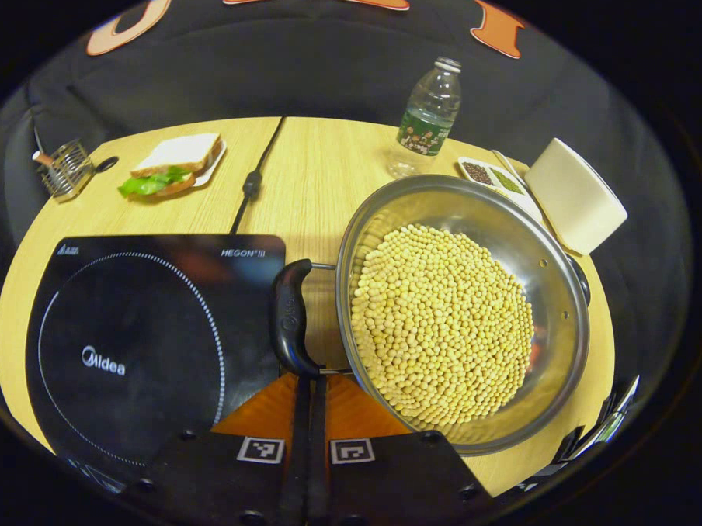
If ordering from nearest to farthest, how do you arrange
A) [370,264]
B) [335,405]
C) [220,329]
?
[335,405] → [220,329] → [370,264]

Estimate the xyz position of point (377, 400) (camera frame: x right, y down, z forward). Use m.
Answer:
(0.015, 0.073, 0.099)

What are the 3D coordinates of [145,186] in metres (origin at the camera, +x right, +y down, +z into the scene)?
(-0.217, -0.098, 0.185)

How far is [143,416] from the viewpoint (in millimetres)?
77

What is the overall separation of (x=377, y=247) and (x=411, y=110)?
20.3 centimetres

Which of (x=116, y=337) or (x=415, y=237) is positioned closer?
(x=116, y=337)

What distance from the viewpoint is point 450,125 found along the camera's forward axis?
0.242 metres

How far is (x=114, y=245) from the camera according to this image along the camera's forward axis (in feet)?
0.446

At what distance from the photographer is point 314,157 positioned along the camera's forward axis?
310 mm

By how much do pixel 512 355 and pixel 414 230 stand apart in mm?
170

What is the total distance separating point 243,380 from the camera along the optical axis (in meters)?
0.115

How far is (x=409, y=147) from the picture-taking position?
27.2cm

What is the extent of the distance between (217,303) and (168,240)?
0.080 meters

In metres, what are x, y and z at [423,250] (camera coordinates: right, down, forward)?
(0.068, -0.013, 0.221)

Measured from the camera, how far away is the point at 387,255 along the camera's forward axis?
20.6 cm

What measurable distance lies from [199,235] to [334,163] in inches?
8.60

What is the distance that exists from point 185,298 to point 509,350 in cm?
27.0

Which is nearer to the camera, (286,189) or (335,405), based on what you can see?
(335,405)

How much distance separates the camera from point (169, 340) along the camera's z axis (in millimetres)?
113

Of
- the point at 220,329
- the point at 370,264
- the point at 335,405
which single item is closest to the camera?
the point at 335,405

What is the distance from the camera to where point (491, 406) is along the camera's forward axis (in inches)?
5.83

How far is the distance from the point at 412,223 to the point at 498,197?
0.101 m

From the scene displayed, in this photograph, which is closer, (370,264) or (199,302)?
(199,302)
